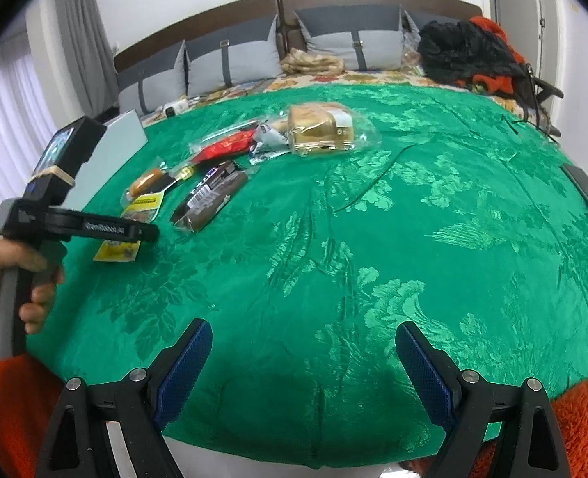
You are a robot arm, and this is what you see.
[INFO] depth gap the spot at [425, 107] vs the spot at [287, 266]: 19.4 centimetres.
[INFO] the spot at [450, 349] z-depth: 11.9 centimetres.
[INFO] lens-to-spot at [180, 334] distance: 14.3 centimetres.
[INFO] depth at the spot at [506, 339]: 11.1 centimetres.
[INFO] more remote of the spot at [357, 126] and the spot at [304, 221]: The spot at [357, 126].
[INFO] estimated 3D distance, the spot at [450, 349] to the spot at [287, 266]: 12.3 centimetres.
